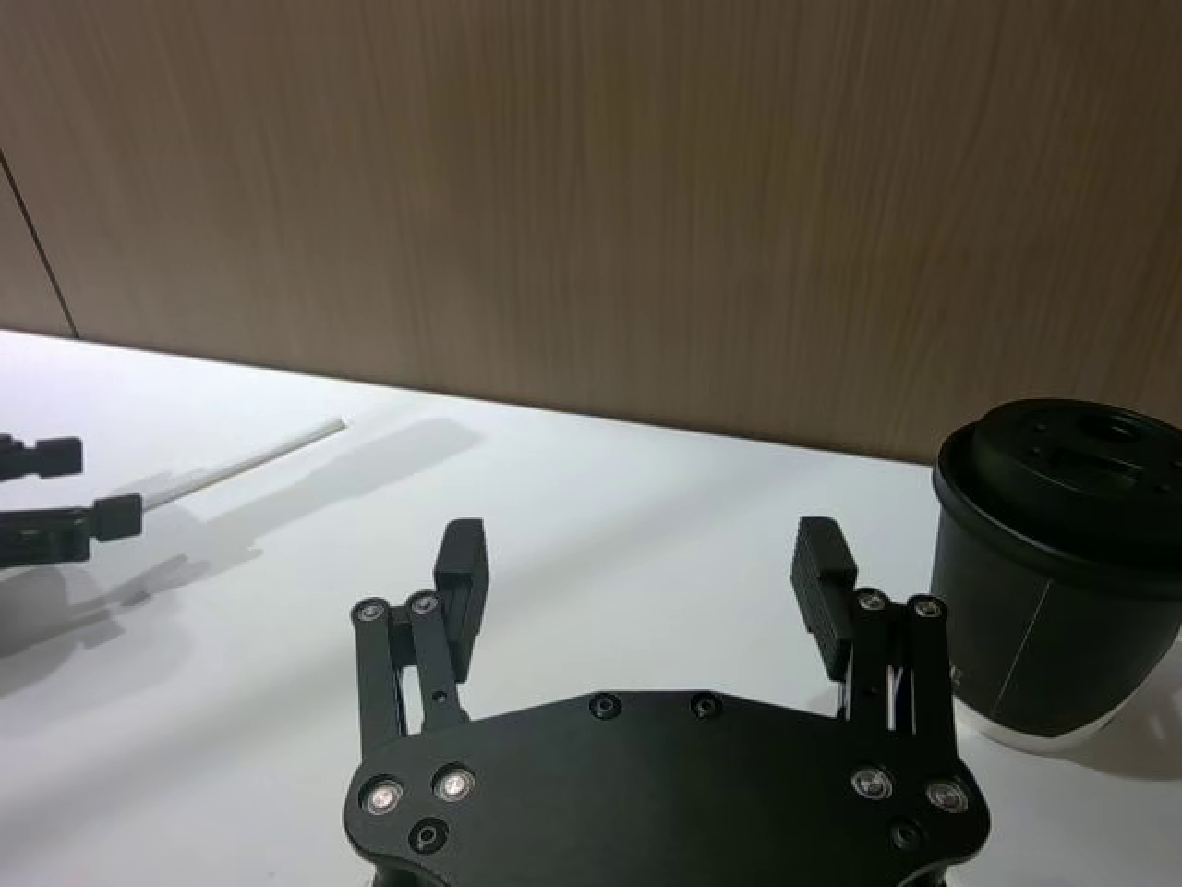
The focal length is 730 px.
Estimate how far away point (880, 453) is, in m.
0.42
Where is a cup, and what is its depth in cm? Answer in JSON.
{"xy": [1070, 557], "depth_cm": 19.9}
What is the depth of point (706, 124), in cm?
35.9
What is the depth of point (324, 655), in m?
0.31
